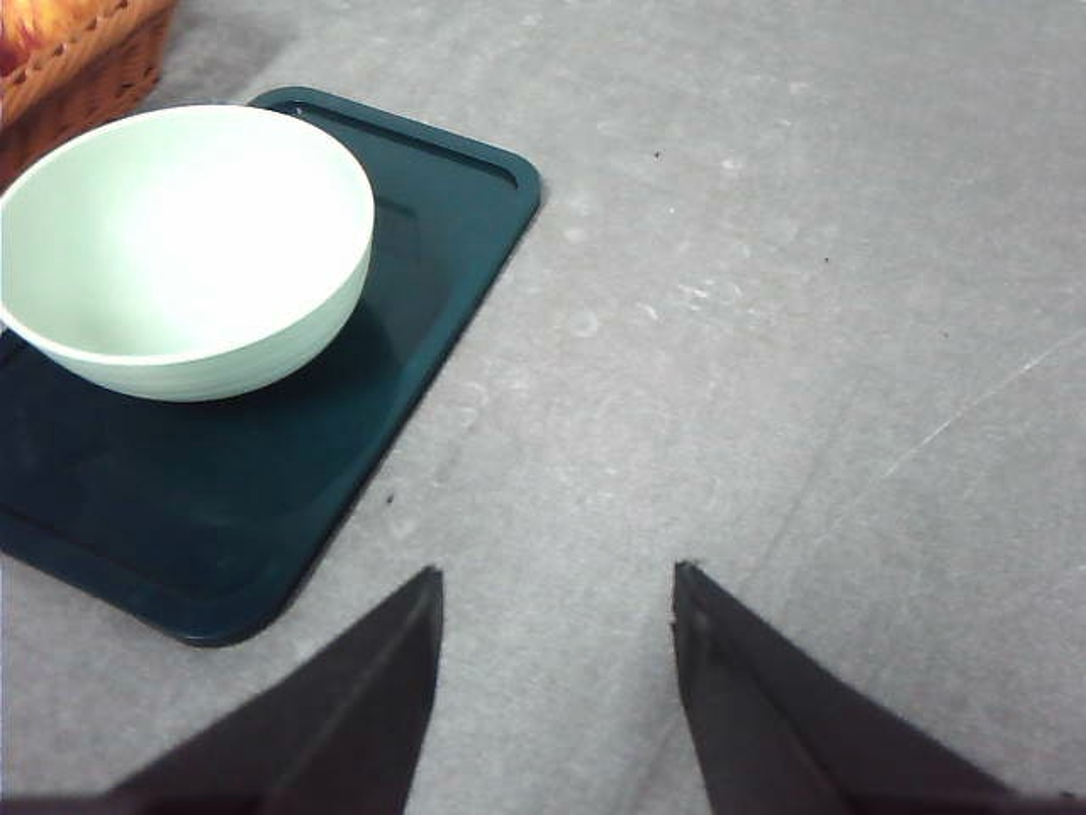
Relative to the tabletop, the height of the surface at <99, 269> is 0.03 m.
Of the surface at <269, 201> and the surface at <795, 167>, the surface at <795, 167> is lower.
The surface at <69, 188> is 0.05 m above the tabletop.
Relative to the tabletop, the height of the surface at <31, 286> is 0.05 m.
